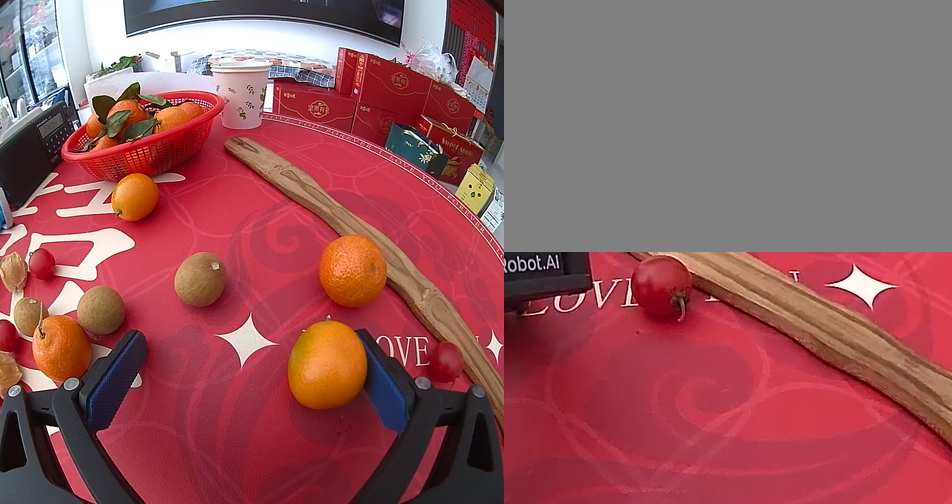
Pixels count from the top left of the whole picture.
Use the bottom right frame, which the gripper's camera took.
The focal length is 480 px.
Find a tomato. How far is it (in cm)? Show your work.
Position in the image: (662, 286)
Endpoints: (662, 256), (662, 322)
Span in the image = 322 - 256 = 66 px
Physical span ~ 2.3 cm
Depth = focal length * physical span / span in the image = 480 * 2.3 / 66 = 16.7 cm
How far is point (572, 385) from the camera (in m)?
0.150
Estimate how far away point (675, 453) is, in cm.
13.4
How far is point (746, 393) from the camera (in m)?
0.147
